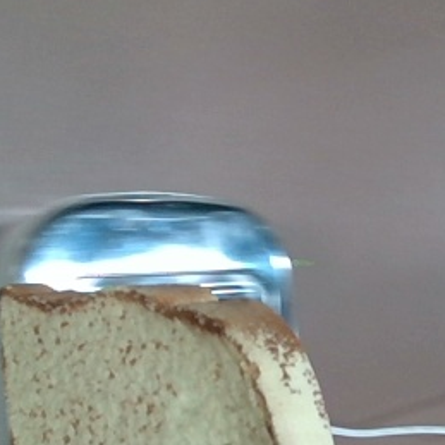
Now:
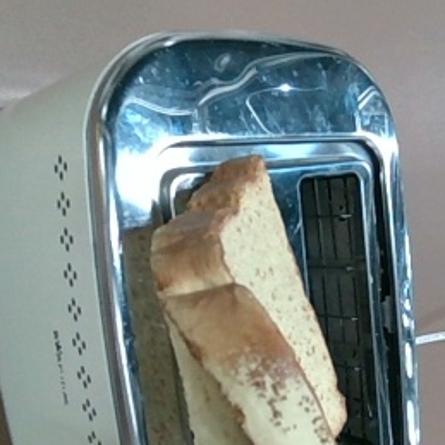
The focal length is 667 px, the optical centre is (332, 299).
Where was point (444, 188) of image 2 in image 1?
[416, 296]
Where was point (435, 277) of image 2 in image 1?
[402, 376]
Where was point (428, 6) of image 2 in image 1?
[409, 137]
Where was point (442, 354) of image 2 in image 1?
out of view
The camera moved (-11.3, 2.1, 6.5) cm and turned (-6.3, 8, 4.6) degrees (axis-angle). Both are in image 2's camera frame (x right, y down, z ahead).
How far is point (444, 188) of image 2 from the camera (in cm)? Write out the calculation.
Match in image 1: (416, 296)
Lens distortion: small
Corrected for the turn = (416, 296) rotated by (6.3, -8, -4.6) degrees = (319, 220)
Shift in x = 319 − 444 = -125 px
Pixels from centre = 319 − 332 = -13 px
Depth = (focal length × move right − pixels from centre × move ahead) ÷ shift = (667 × (-11.3) − (-13) × 6.5) ÷ (-125) = (-7537.1 − (-84.5)) ÷ (-125) = -7452.6 ÷ (-125) = 59.6 cm
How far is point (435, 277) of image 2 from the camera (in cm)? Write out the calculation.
Match in image 1: (402, 376)
Lens distortion: small
Corrected for the turn = (402, 376) rotated by (6.3, -8, -4.6) degrees = (311, 300)
Shift in x = 311 − 435 = -124 px
Pixels from centre = 311 − 332 = -21 px
Depth = (focal length × move right − pixels from centre × move ahead) ÷ shift = (667 × (-11.3) − (-21) × 6.5) ÷ (-124) = (-7537.1 − (-136.5)) ÷ (-124) = -7400.6 ÷ (-124) = 59.7 cm
